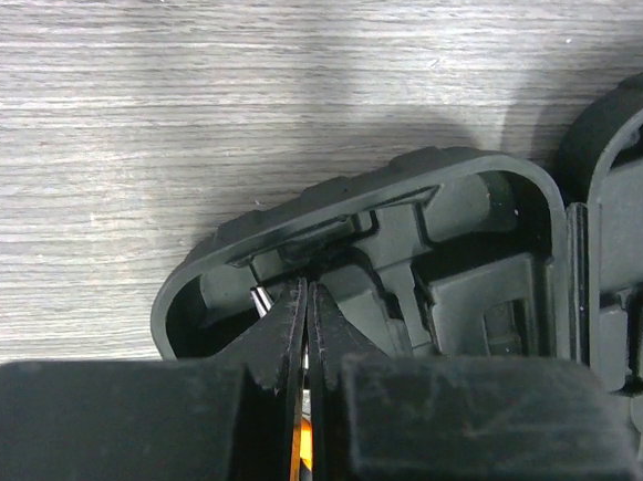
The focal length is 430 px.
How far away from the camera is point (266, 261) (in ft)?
0.525

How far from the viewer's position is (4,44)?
0.127 metres

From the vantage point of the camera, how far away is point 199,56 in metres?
0.136

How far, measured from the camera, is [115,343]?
0.599 ft

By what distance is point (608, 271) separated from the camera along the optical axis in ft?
0.570

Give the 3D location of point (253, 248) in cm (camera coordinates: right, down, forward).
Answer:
(-2.1, 0.2, 13.8)

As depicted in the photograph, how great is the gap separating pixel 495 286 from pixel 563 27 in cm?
9.2

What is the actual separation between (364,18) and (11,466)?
0.142 m

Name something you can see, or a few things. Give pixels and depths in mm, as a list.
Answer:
- grey wood-grain tabletop (178, 105): 142 mm

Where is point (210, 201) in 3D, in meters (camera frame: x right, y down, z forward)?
(-0.041, -0.014, 0.159)

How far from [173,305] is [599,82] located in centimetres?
17.2

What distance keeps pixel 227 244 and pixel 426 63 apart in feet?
0.294

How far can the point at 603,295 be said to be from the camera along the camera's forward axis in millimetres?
178

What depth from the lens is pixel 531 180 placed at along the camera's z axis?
5.63 inches

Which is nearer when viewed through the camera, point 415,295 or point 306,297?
point 306,297

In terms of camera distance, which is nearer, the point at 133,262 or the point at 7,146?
the point at 7,146

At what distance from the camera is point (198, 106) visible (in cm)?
14.3

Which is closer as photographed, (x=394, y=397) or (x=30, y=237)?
(x=394, y=397)
